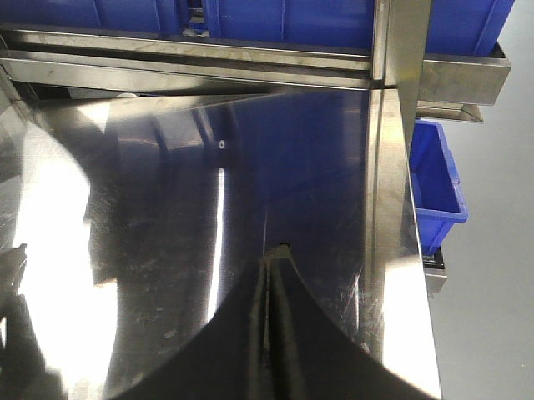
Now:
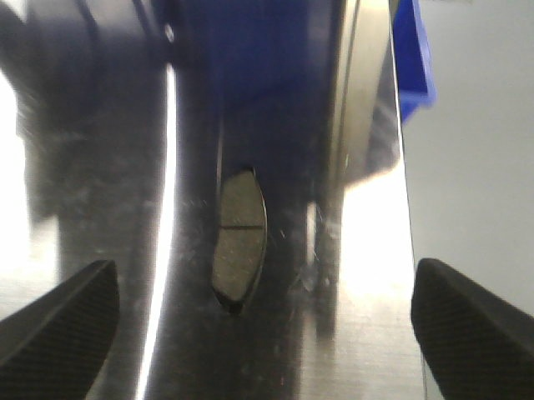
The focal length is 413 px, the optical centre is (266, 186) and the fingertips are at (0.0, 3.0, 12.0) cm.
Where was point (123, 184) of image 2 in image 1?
[182, 257]
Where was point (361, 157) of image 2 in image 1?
[385, 239]
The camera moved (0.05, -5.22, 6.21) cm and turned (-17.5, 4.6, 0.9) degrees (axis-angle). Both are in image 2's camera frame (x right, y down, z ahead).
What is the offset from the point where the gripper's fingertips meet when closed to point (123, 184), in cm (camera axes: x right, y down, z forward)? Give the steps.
In image 1: (182, 257)
Lens distortion: small
Corrected for the turn = (182, 257) rotated by (17.5, -4.6, -0.9) degrees = (147, 132)
Shift in y = 132 - 184 = -52 px
Pixels from centre = 132 - 186 = -54 px
Depth = (focal length * move down - pixels from centre * move ahead) / shift = (413 * (-5.22) - (-54) * 6.21) / (-52) = (-2155.86 - (-335.34)) / (-52) = -1820.52 / (-52) = 35.0 cm
Right of the camera = (x - centre x) * depth / focal length = (123 - 266) * 35.0 / 413 = -12.1 cm
Down from the camera = (y - centre y) * depth / focal length = (184 - 186) * 35.0 / 413 = -0.2 cm
Offset = (right, down, depth) - fingertips = (-12.1, -0.2, 35.0) - (0.0, 3.0, 12.0) = (-12.1, -3.2, 23.0) cm
If I closed now, would that point be between the fingertips? no
